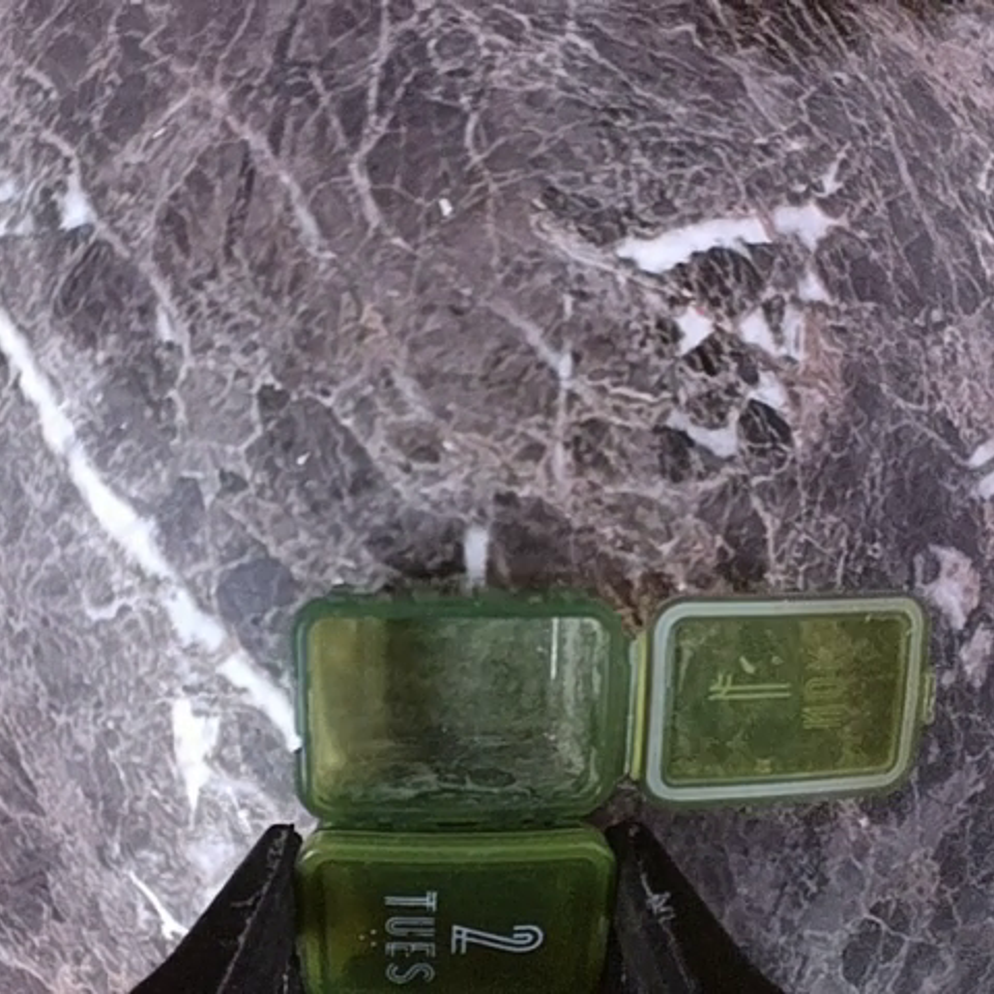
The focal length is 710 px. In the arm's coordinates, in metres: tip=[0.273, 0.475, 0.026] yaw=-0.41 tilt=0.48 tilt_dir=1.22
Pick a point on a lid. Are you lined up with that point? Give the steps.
Lid: pixel (452, 912)
Spot straight below the gripper: (455, 859)
Offset right in the image ≈ 0.001 m
Offset up in the image ≈ 0.001 m
Image right, in the arm's axes = (cos(yaw), sin(yaw)) = (cos(-0.41), sin(-0.41)) = (0.917, -0.399)
Image up, in the arm's axes = (-sin(yaw), cos(yaw)) = (0.399, 0.917)
Move = offset right · image right + offset up · image up = 0.001 · (0.917, -0.399) + 0.001 · (0.399, 0.917) = (0.001, 0.001) m
Target = tip + move = (0.273, 0.475) + (0.001, 0.001) = (0.274, 0.476) m
Length of the move = √(0.001² + 0.001²) = 0.001 m
Lined up (within 0.02 m)? 0.001 < 0.02, so yes
